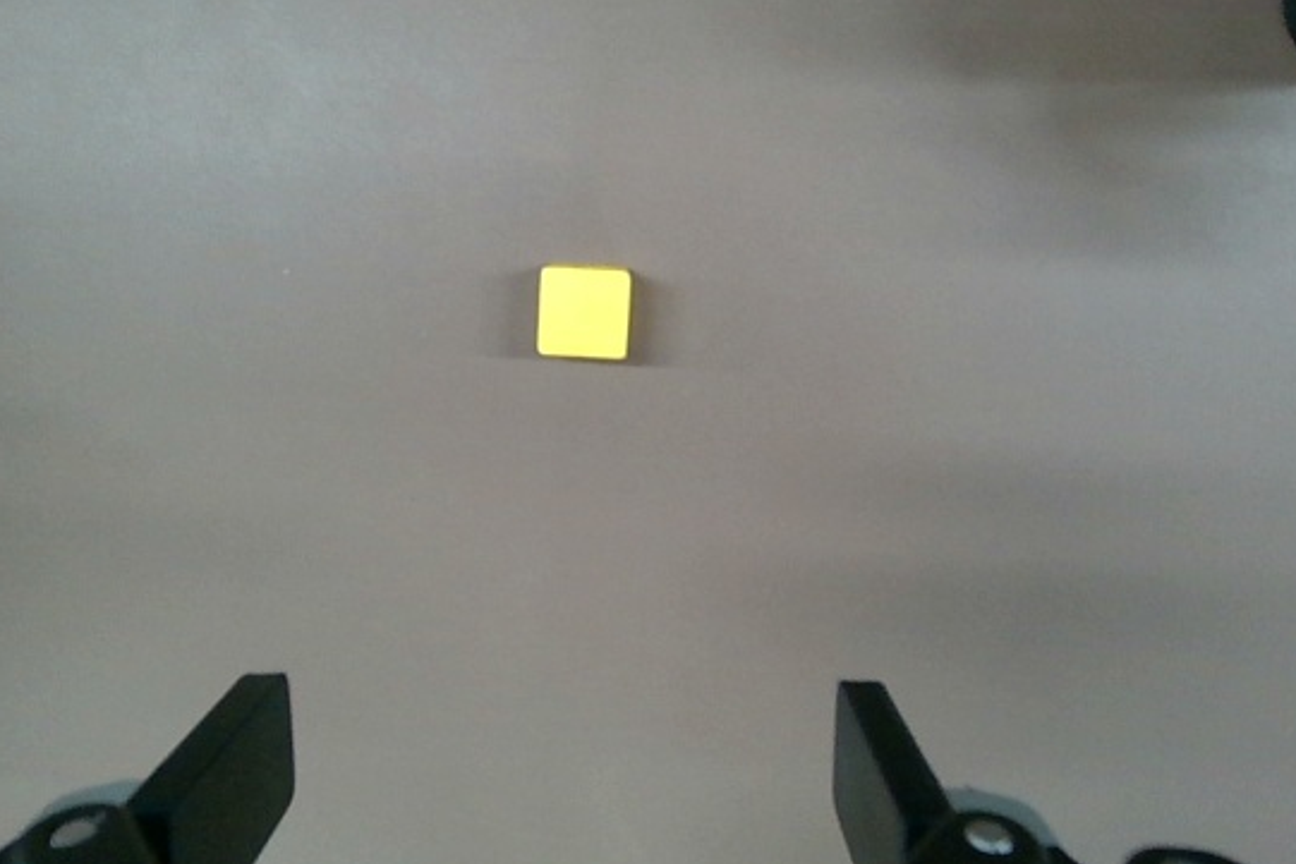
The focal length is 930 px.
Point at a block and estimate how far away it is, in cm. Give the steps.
Position in the image: (585, 309)
Opposite edges: (537, 313), (631, 313)
Span in pixels = 631 - 537 = 94 px
Physical span: about 5.2 cm
Depth = focal length * physical span / span in pixels = 930 * 5.2 / 94 = 51.4 cm
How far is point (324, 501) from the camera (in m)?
0.591
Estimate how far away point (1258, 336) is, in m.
0.564
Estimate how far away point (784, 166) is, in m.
0.556
